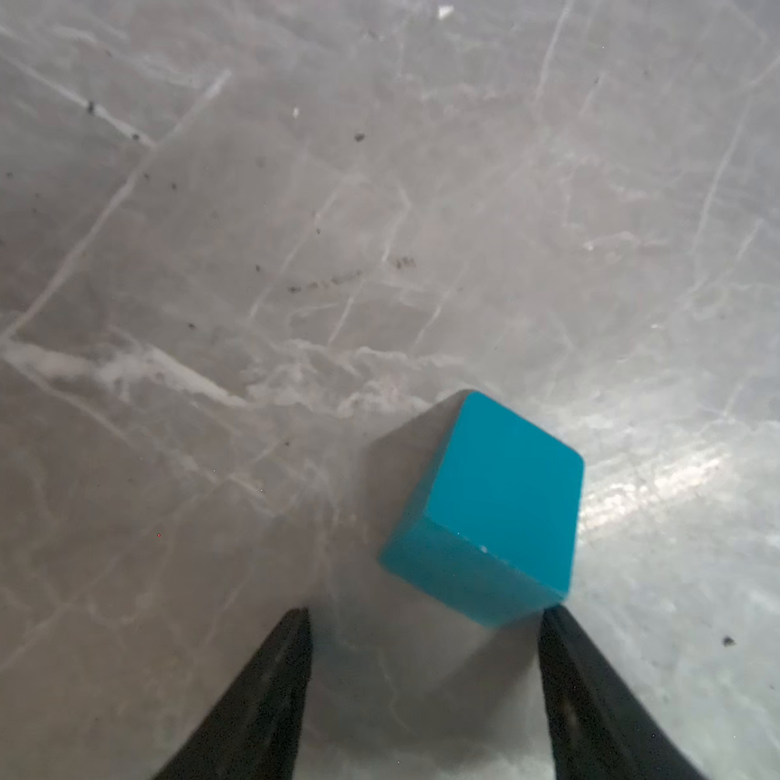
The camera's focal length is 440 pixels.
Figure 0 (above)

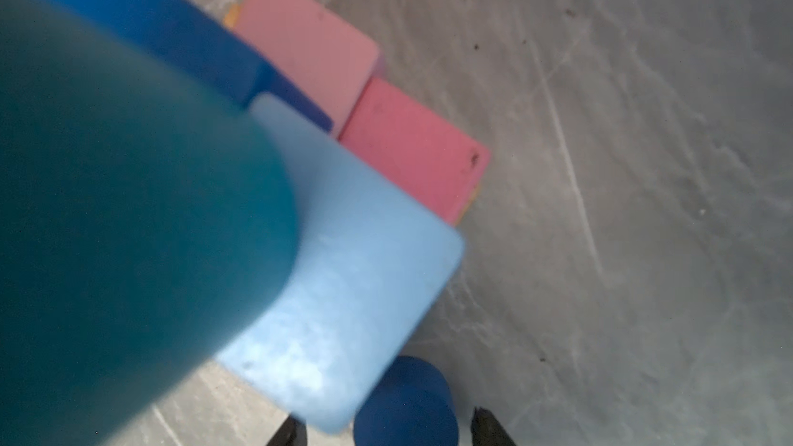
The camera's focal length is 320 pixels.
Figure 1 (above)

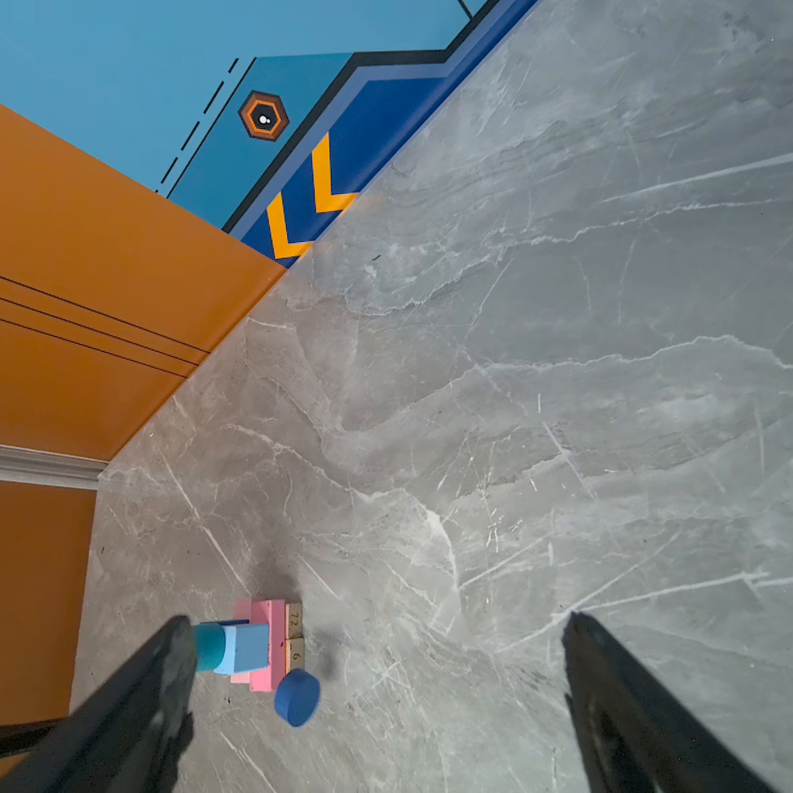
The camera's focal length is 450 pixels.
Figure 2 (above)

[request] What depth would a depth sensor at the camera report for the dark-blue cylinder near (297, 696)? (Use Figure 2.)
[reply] 31.7cm.
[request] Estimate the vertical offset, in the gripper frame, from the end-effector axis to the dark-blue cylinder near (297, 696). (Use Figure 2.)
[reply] 24.1cm down.
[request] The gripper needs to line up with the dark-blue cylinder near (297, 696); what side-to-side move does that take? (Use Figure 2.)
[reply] 5.7cm to the left.
